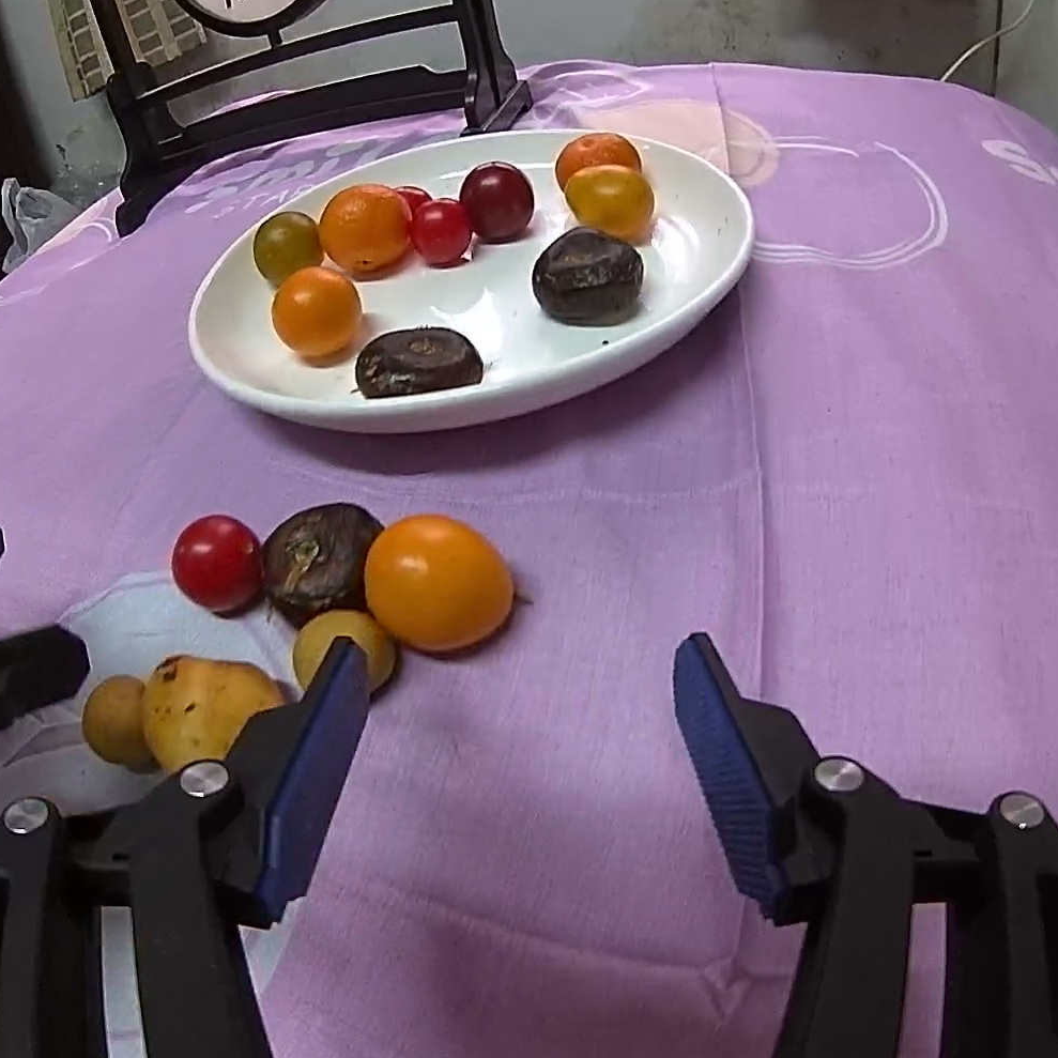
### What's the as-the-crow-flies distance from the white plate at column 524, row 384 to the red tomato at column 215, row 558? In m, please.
0.106 m.

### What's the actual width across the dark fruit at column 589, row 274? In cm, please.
4.2 cm.

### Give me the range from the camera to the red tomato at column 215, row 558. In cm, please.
18.0 cm.

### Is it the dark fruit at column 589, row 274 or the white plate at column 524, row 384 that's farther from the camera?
The dark fruit.

